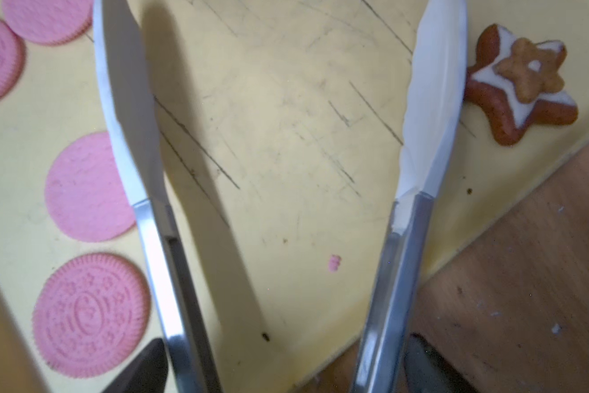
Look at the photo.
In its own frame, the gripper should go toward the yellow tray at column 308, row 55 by 12 millimeters right and 75 millimeters up.
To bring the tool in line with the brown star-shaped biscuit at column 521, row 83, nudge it right.
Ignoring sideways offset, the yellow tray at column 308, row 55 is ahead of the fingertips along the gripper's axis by 84 millimeters.
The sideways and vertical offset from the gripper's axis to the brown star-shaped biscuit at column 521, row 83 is 96 millimeters right and 67 millimeters up.
